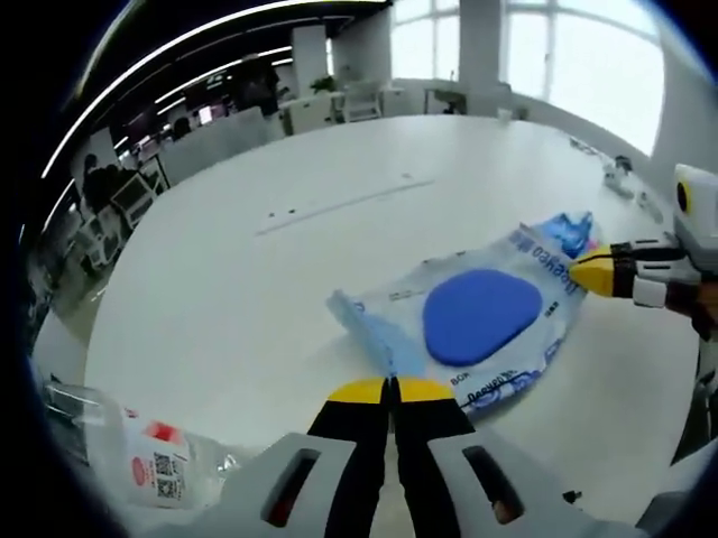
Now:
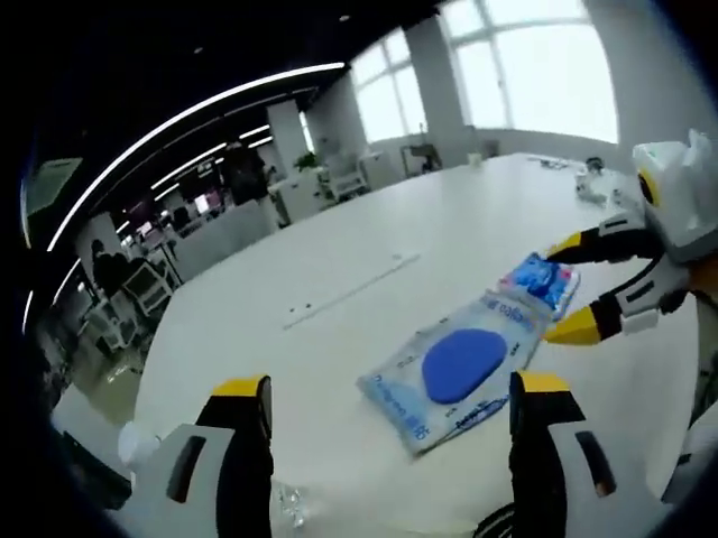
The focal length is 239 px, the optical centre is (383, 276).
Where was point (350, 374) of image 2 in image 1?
[326, 300]
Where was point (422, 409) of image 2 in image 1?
[417, 366]
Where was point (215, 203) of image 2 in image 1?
[220, 115]
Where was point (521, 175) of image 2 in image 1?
[549, 144]
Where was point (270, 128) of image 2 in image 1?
[292, 49]
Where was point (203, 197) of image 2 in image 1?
[208, 109]
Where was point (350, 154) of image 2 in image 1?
[371, 84]
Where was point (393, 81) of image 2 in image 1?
[433, 26]
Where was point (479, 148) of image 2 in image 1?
[511, 107]
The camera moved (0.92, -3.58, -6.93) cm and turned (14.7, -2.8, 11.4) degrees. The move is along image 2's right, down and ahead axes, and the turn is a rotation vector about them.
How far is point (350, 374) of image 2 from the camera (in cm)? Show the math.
Same point in image 1: (326, 300)
Lens distortion: too large to triangulate
Depth ≈ 27.6 cm
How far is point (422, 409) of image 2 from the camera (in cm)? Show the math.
Same point in image 1: (417, 366)
Lens distortion: too large to triangulate
Depth ≈ 21.2 cm
